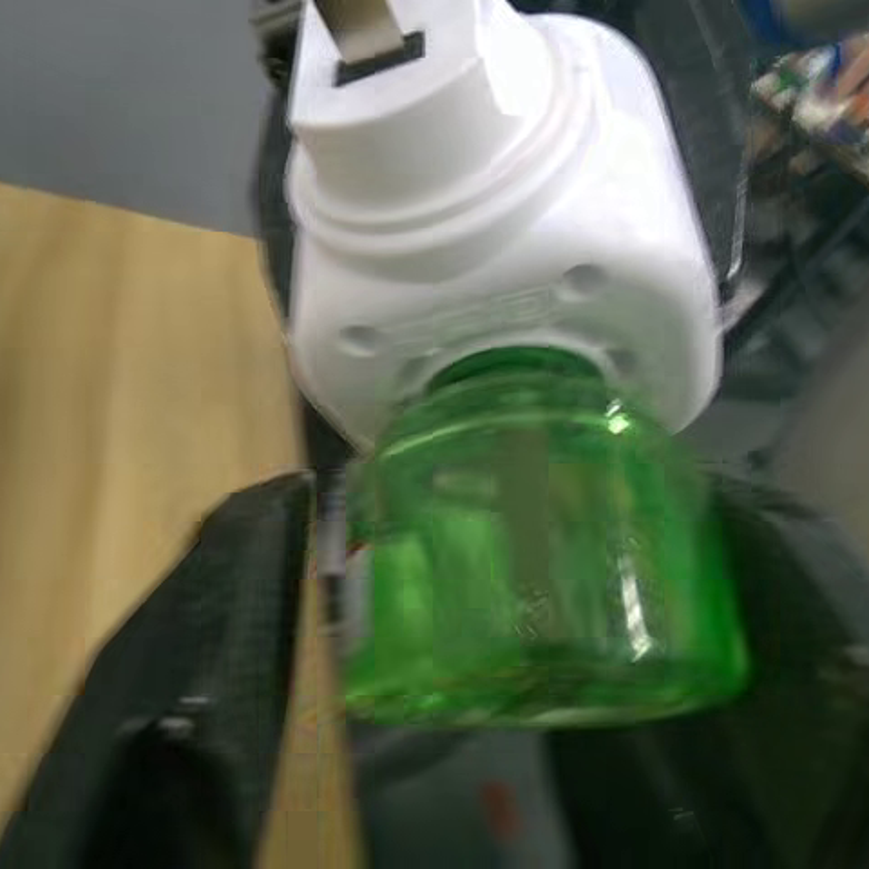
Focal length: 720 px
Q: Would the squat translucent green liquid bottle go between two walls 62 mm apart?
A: Yep.
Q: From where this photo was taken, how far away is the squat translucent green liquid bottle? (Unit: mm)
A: 68 mm.
